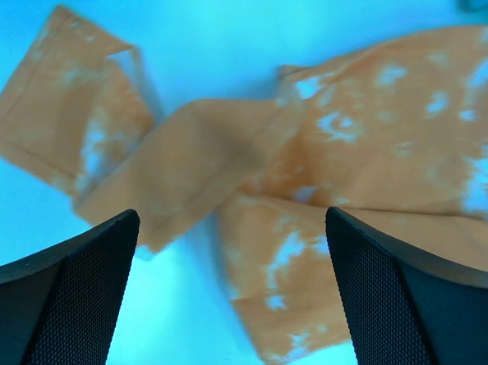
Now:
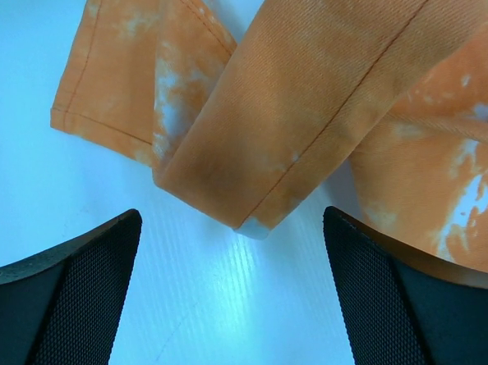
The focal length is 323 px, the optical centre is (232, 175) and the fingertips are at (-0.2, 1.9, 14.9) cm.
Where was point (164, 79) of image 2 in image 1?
[93, 134]
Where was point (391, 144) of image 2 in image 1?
[240, 207]
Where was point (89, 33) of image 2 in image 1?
[28, 73]
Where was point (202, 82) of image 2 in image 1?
[122, 141]
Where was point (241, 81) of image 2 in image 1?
[150, 156]
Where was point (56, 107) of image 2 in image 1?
out of view
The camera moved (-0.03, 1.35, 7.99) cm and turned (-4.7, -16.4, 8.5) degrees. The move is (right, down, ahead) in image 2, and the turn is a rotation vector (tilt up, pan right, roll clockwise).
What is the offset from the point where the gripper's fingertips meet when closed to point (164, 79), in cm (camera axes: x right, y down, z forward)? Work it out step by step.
Match in image 1: (93, 134)
Lens distortion: small
Without the rotation = (93, 134) rotated by (4.7, 16.4, -8.5) degrees = (186, 124)
Parallax in y = 124 - 79 = 45 px
Pixels from centre = 124 - 175 = -51 px
Depth = (focal length · move down - pixels from centre · move ahead) / parallax = (323 · 1.35 - (-51) · 7.99) / 45 = (436.05 - (-407.49)) / 45 = 843.54 / 45 = 18.7 cm
Right of the camera = (x - centre x) · depth / focal length = (164 - 232) · 18.7 / 323 = -3.9 cm
Down from the camera = (y - centre y) · depth / focal length = (79 - 175) · 18.7 / 323 = -5.6 cm
From the fingertips = (right, down, depth) - fingertips = (-3.9, -5.6, 18.7) - (-0.2, 1.9, 14.9) = (-3.7, -7.5, 3.8) cm
Between the fingers? no
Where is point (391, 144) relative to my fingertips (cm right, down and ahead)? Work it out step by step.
Match in image 1: (240, 207)
Lens distortion: small
Without the rotation = (240, 207) rotated by (4.7, 16.4, -8.5) degrees = (338, 173)
Parallax in x = 338 - 391 = -53 px
Pixels from centre = 338 - 232 = 106 px
Depth = (focal length · move right - pixels from centre · move ahead) / parallax = (323 · (-0.03) - 106 · 7.99) / (-53) = (-9.69 - 846.94) / (-53) = -856.63 / (-53) = 16.2 cm
Right of the camera = (x - centre x) · depth / focal length = (391 - 232) · 16.2 / 323 = 8.0 cm
Down from the camera = (y - centre y) · depth / focal length = (144 - 175) · 16.2 / 323 = -1.6 cm
From the fingertips = (right, down, depth) - fingertips = (8.0, -1.6, 16.2) - (-0.2, 1.9, 14.9) = (8.2, -3.5, 1.3) cm
Between the fingers? no
